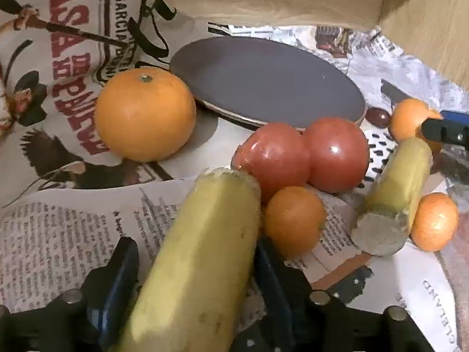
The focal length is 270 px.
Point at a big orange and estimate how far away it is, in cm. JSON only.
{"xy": [145, 108], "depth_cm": 15.1}
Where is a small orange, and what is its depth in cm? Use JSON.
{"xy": [294, 216], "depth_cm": 11.6}
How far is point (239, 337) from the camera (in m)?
0.10
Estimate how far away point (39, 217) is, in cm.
12.7
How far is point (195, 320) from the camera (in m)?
0.07
